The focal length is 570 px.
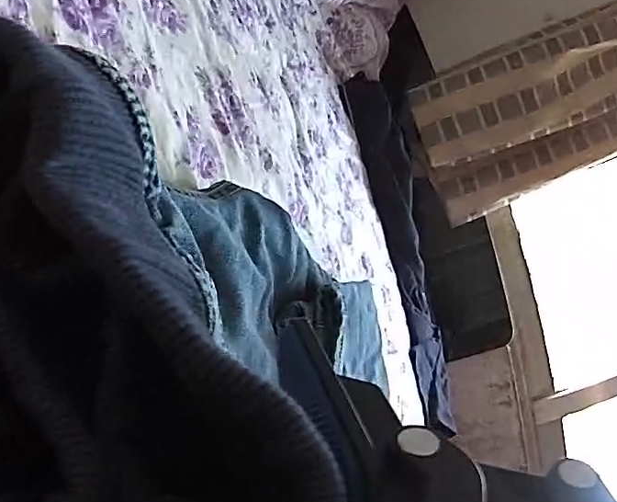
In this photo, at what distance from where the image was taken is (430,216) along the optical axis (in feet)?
3.93

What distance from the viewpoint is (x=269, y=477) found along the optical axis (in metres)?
0.08

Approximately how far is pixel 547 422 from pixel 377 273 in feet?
2.50

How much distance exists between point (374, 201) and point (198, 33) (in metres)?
0.51

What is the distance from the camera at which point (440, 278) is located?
1185 mm

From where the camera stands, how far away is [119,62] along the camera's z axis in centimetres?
26.3

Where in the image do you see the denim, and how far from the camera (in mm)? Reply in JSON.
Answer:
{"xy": [250, 269], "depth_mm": 293}

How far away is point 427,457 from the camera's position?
0.08 m

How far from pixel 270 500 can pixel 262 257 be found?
22.9 cm

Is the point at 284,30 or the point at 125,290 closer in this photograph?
the point at 125,290

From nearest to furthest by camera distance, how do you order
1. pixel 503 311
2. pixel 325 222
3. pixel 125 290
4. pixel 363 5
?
pixel 125 290 → pixel 325 222 → pixel 363 5 → pixel 503 311

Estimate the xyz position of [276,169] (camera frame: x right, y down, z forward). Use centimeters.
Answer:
(-2.4, -6.3, 43.8)

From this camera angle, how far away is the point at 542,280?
1.27 meters

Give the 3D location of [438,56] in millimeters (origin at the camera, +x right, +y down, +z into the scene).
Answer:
(307, -415, 1192)

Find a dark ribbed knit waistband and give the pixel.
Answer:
(66, 269)

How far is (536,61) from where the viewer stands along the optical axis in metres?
0.97

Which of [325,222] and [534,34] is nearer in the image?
[325,222]

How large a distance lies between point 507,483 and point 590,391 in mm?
1288

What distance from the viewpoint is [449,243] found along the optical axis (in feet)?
3.88
